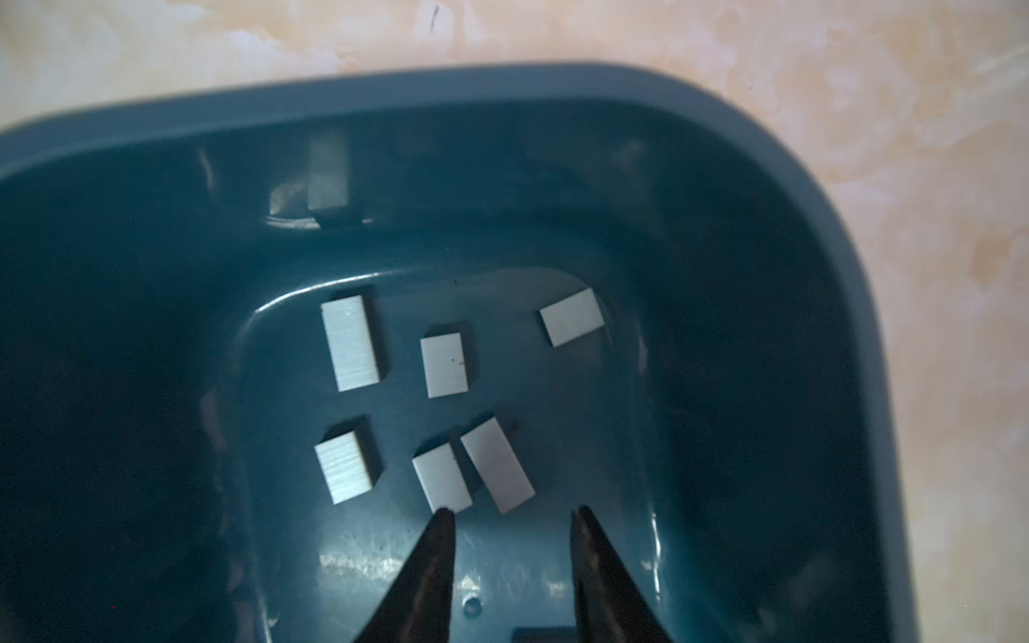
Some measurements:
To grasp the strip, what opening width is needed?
~0.5 inches

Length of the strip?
~0.8 inches

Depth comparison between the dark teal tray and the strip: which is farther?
the strip

